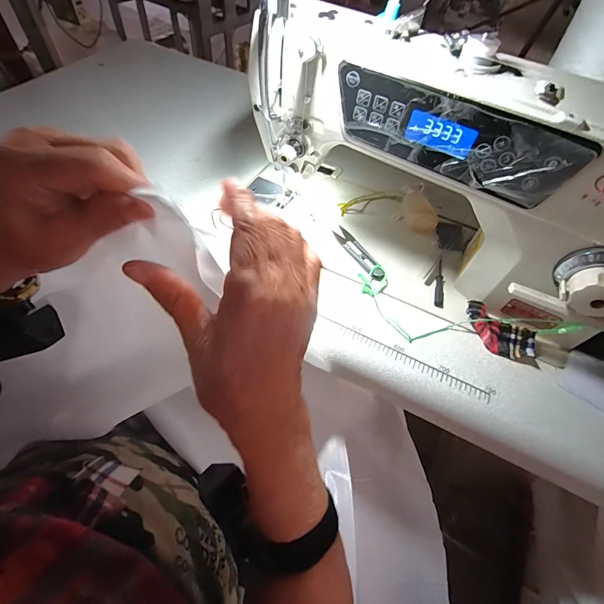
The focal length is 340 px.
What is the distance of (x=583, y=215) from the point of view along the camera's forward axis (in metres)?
0.28

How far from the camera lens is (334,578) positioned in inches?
8.55

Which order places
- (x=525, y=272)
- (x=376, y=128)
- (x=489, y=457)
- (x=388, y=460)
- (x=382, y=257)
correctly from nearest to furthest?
(x=376, y=128) < (x=525, y=272) < (x=382, y=257) < (x=388, y=460) < (x=489, y=457)

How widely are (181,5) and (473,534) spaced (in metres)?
2.25

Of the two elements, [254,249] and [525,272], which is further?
[525,272]

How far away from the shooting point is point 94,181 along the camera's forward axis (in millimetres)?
164

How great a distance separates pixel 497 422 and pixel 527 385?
0.192ft

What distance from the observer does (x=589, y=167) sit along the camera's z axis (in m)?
0.25

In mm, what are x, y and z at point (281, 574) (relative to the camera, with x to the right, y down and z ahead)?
(-13, 167, 206)

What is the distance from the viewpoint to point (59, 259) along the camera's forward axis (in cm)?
19.8

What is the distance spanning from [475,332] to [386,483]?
257mm

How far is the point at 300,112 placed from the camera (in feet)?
1.10

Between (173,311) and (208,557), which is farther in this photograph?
(208,557)

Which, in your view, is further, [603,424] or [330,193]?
[330,193]

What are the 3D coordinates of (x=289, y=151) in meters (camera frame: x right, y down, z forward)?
(-0.012, -0.155, 0.346)

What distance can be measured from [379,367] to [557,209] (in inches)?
8.30

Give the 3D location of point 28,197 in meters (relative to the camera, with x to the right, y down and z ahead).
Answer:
(-0.134, -0.051, 0.165)

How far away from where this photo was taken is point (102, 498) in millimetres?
253

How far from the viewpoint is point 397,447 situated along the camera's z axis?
1.607 feet

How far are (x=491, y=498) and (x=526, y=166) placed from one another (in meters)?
0.81

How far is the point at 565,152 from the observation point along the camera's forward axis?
0.25 meters

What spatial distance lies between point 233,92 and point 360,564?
0.78 m

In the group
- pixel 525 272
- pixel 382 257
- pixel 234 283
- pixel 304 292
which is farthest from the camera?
pixel 382 257
